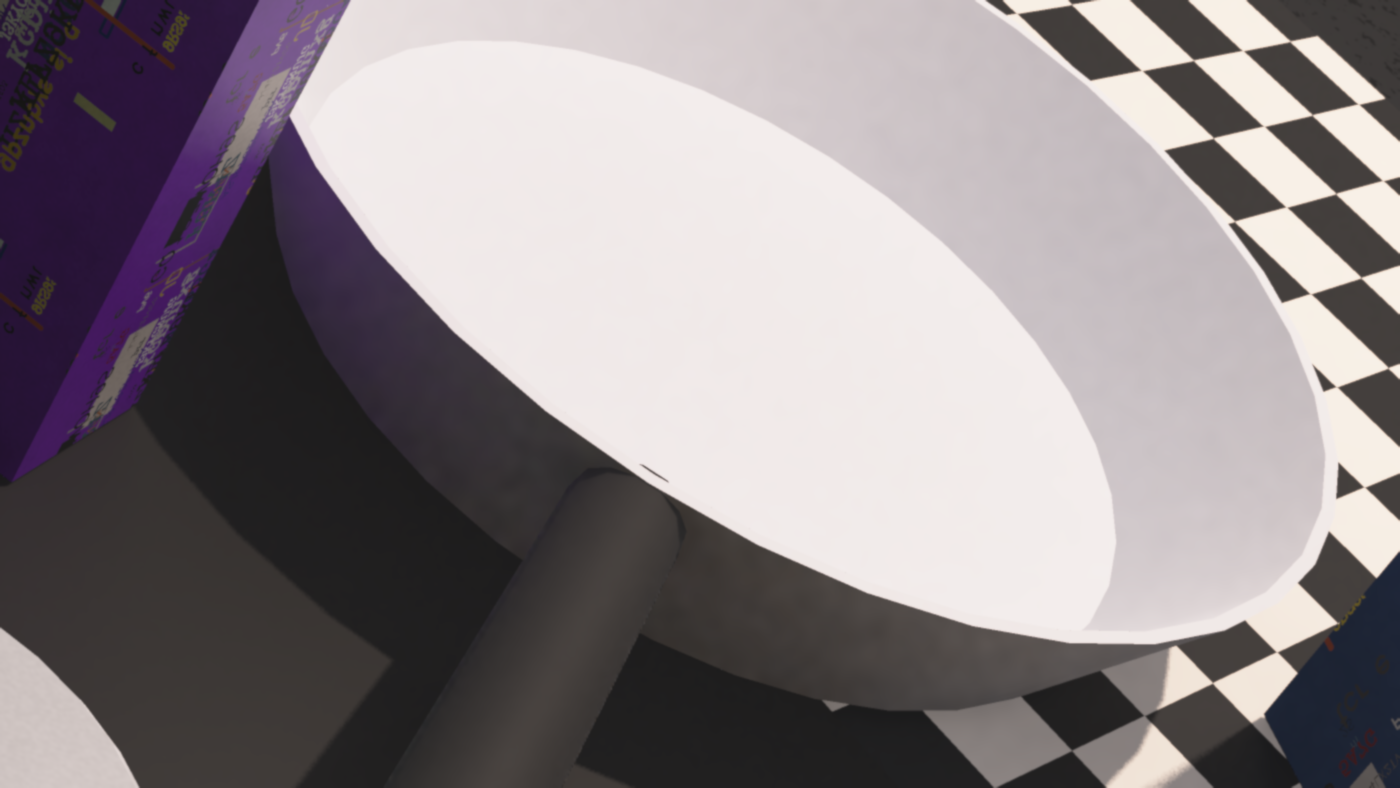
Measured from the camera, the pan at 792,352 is 70.4 centimeters away.
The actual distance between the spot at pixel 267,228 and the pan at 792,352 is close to 11.5 centimeters.
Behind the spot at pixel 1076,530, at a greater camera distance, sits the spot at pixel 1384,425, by 11.4 centimeters.
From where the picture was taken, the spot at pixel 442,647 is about 58.6 centimeters away.
